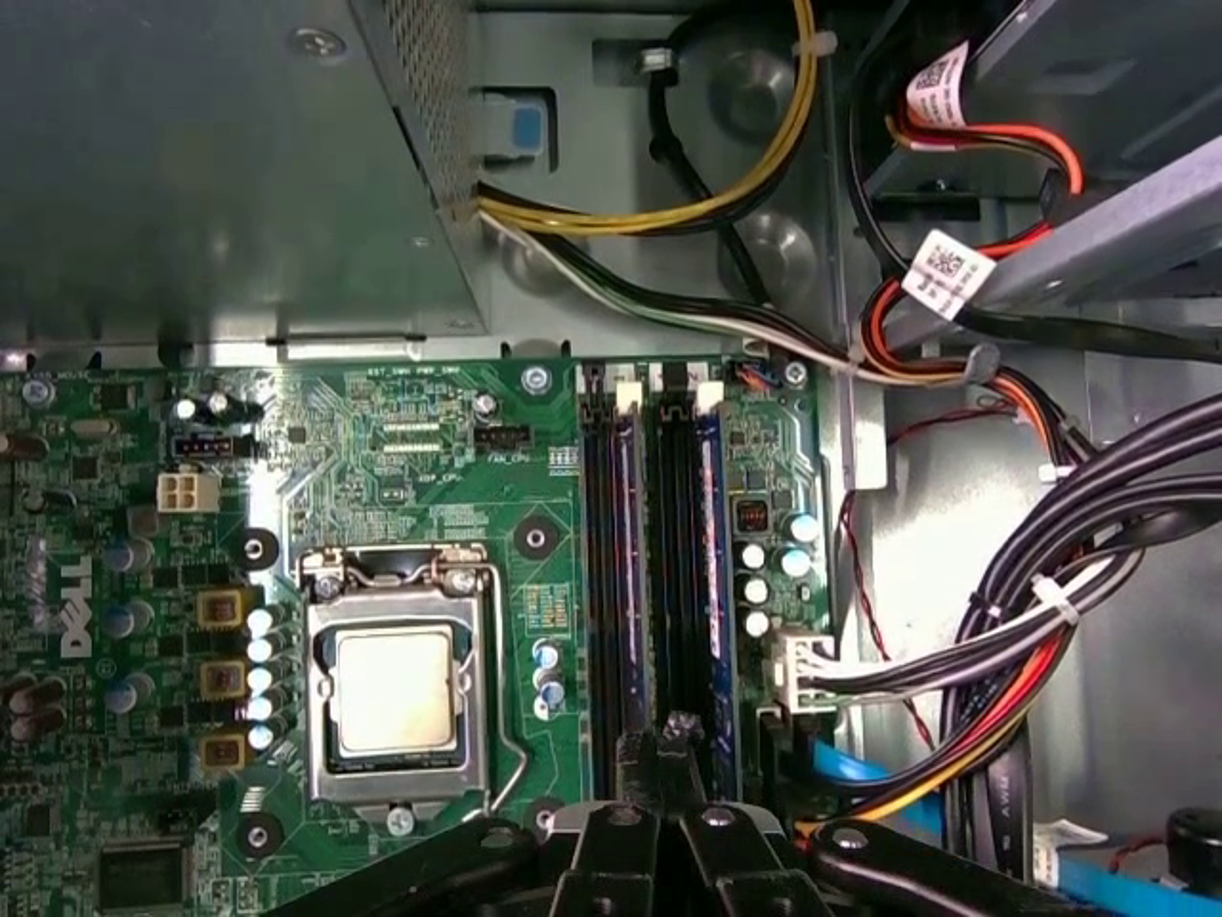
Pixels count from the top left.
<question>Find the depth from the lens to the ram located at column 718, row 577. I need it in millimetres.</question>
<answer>roughly 190 mm</answer>
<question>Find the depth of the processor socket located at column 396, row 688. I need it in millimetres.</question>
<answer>roughly 197 mm</answer>
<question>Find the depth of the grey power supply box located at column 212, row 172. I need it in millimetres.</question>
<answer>roughly 111 mm</answer>
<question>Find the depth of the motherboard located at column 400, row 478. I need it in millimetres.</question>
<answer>roughly 206 mm</answer>
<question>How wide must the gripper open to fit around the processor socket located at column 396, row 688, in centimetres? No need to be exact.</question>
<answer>roughly 3 cm</answer>
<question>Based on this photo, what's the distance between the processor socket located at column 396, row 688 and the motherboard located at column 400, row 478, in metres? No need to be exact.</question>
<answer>roughly 0.06 m</answer>
